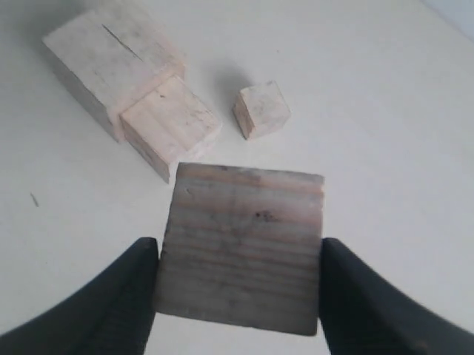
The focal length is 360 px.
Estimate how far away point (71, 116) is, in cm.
34.9
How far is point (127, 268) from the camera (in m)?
0.094
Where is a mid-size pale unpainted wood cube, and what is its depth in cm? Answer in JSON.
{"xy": [111, 55], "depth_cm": 28.8}
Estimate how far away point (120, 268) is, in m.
0.094
